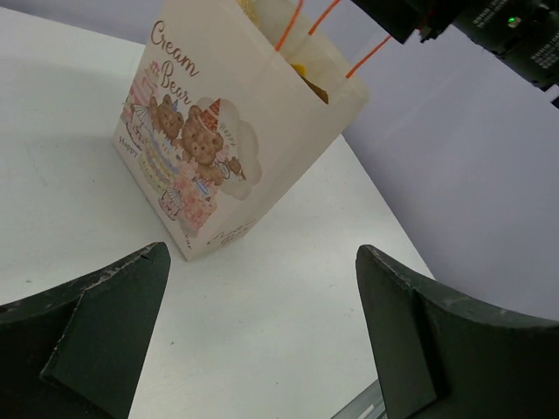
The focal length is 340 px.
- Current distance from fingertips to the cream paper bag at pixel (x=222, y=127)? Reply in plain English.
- That's about 21.0 centimetres.
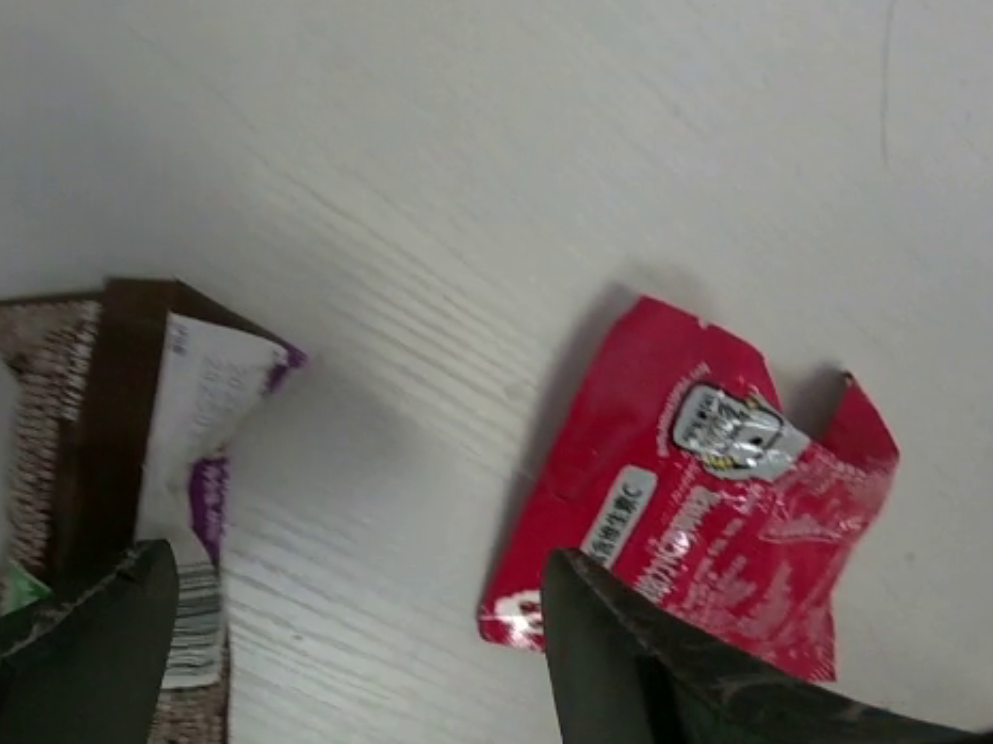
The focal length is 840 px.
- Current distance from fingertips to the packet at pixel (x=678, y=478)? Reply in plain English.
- That's about 7.6 centimetres.
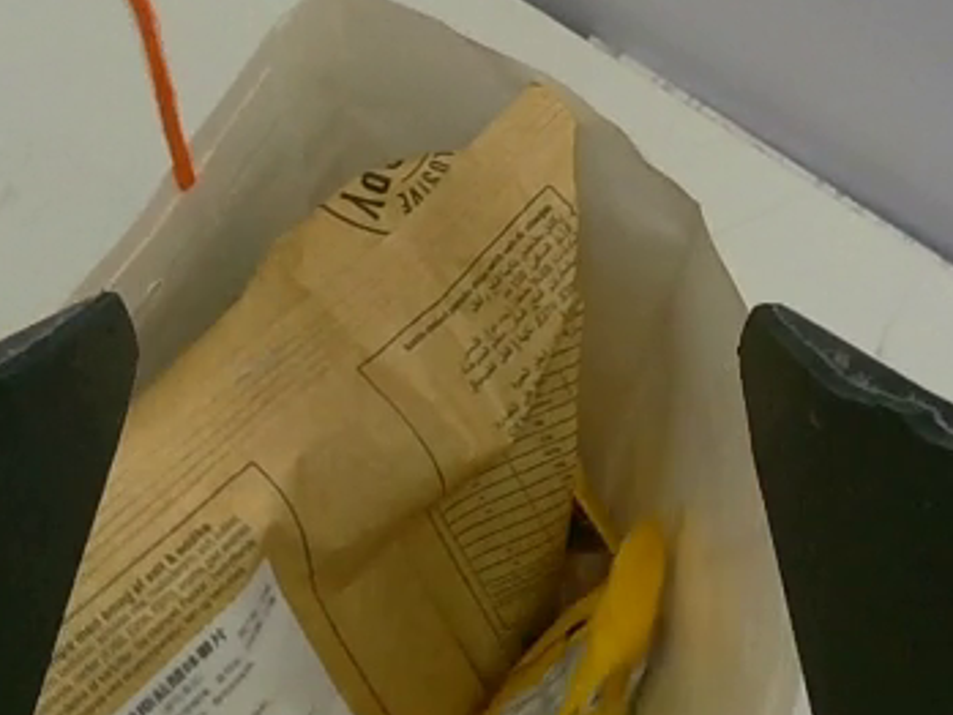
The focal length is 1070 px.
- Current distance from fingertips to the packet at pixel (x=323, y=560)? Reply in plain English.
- That's about 10.7 centimetres.
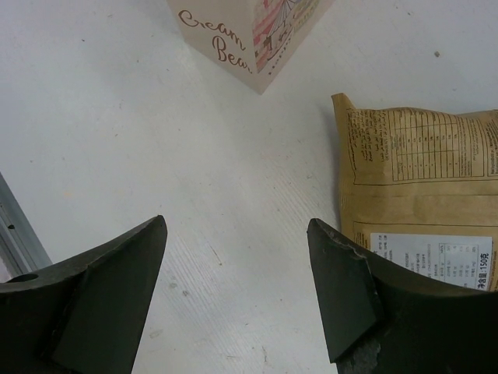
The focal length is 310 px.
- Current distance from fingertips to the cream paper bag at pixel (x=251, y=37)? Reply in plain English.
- That's about 16.4 centimetres.
